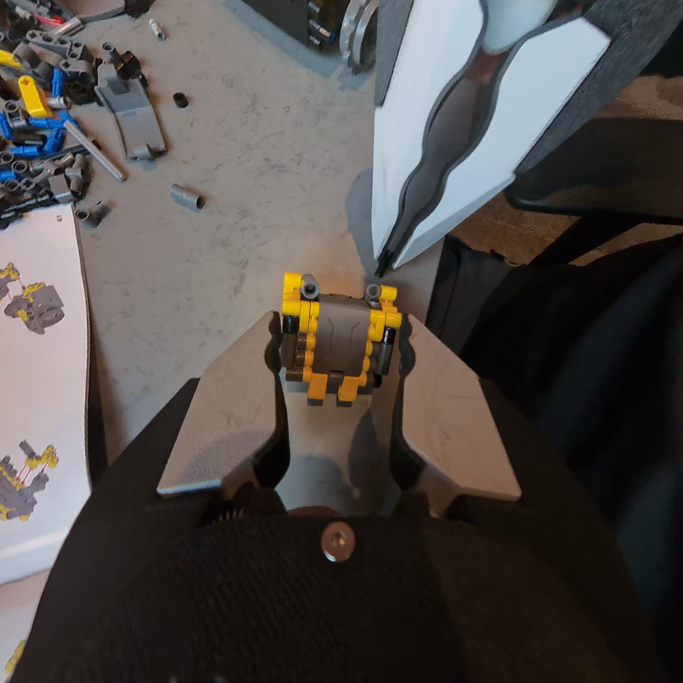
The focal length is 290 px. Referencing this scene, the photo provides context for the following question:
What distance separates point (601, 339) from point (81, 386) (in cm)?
26.7

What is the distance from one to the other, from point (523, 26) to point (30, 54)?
9.93 inches

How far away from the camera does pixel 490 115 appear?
10.7 centimetres

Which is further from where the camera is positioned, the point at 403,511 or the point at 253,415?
the point at 253,415

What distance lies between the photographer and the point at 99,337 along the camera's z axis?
0.492 ft

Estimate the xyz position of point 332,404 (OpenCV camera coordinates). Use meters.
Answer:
(-0.005, 0.034, 0.156)

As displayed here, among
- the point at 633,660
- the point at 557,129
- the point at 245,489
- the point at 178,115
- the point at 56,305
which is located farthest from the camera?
the point at 178,115

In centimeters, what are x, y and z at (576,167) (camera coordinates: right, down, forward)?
(20.2, -14.9, 24.6)

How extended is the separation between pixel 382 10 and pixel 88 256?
0.177 m

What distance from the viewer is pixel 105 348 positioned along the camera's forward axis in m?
0.149

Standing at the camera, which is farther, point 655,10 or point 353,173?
point 353,173

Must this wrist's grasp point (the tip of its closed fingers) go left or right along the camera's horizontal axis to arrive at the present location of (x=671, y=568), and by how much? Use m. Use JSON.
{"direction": "right", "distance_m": 0.133}

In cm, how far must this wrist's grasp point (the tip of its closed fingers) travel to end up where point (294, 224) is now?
6.5

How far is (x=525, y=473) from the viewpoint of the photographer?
0.064m

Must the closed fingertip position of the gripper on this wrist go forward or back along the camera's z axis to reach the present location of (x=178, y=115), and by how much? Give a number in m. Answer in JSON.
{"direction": "forward", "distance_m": 0.025}

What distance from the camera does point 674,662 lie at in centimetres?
11.4

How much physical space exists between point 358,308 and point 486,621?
0.362 feet

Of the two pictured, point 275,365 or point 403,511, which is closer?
point 403,511

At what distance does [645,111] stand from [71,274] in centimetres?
187.5

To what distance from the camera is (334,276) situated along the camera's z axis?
16.9 centimetres

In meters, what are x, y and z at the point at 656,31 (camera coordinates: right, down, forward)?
(0.096, -0.095, 0.088)

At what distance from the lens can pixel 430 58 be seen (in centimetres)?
10.2

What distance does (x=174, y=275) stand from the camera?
160 millimetres

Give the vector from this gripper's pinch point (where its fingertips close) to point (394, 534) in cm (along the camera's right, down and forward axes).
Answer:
(1.0, 4.9, -10.1)

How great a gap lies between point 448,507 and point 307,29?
0.261m

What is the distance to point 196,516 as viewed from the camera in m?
0.057

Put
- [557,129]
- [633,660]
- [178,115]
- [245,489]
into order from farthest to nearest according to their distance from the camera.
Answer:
[178,115] → [557,129] → [245,489] → [633,660]
